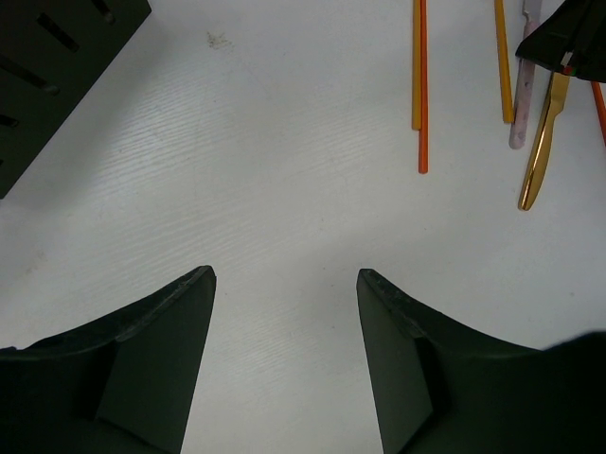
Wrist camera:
Which sits in front relative to the camera, point (532, 157) or point (116, 128)?

Point (116, 128)

Tell me the distance between the camera and point (519, 106).

About 34.6 centimeters

Between point (271, 304) and point (376, 277), which is further from where the shot was taken?

Point (271, 304)

Estimate how far from the lens point (554, 310) is.

About 37.5 centimeters

How far is point (445, 200) located from point (519, 106)?

About 11.5 centimeters

how far away is point (445, 200) from the camera in this shot

About 34.3 centimeters

Q: distance between point (532, 157) and point (116, 128)?

About 37.4 centimeters

Length of the straight line joining point (271, 304) and point (554, 310)?

About 29.1 centimeters

